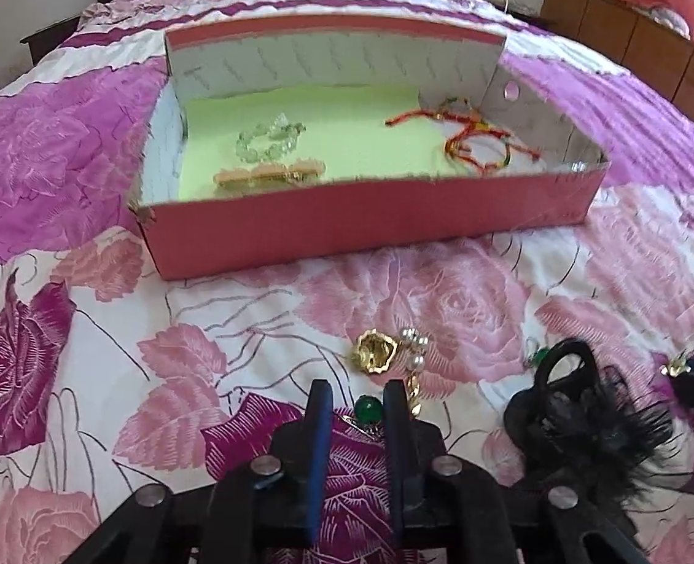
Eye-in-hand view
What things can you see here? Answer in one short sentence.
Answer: There is an open box with a beaded bracelet, a hair clip and red cords in it, some jewelry, a black hairpiece and a gripper on a floral bedspread.
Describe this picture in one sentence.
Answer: A black two-fingered gripper reaches toward small pieces of jewelry on a flower-patterned bedspread, in front of an open box holding a few accessories.
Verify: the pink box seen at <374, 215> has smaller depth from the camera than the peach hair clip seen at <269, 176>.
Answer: yes
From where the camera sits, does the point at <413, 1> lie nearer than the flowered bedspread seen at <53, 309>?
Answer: no
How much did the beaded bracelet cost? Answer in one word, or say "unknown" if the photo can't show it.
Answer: Unknown
